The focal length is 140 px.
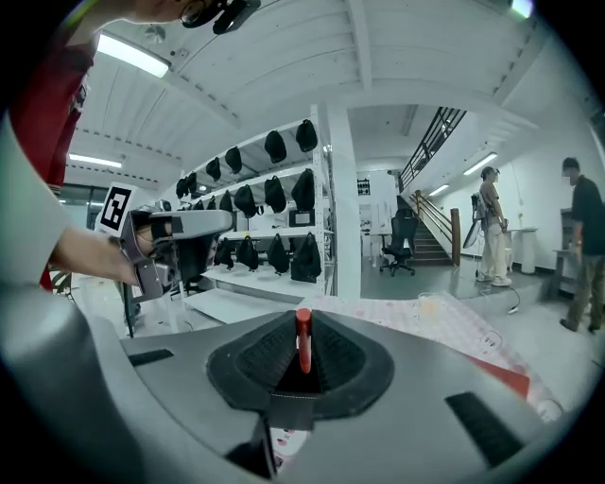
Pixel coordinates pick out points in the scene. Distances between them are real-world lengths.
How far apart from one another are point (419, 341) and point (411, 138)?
6.16 metres

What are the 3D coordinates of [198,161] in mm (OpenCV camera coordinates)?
(-2484, -1893, 2653)

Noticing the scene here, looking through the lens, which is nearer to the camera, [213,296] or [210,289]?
[213,296]

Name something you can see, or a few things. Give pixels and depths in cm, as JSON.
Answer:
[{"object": "marker", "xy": [303, 341], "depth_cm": 10.0}]

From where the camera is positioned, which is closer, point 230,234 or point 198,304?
point 230,234

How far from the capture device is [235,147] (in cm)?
111.0

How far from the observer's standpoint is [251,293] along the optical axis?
2.04 meters

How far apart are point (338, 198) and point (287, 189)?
0.47 metres

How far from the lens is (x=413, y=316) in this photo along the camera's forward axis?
43.2cm

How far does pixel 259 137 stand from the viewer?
3.496 feet

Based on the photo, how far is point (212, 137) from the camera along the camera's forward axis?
2029 mm

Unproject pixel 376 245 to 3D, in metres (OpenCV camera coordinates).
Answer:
(1.900, 0.098, 3.485)

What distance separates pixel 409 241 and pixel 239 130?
11.503 feet

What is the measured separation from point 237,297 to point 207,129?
2.88 meters

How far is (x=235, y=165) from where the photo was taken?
3.668ft

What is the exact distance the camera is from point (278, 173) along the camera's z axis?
3.239 feet

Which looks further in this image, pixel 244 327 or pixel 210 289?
pixel 210 289

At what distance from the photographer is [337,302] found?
0.62 metres
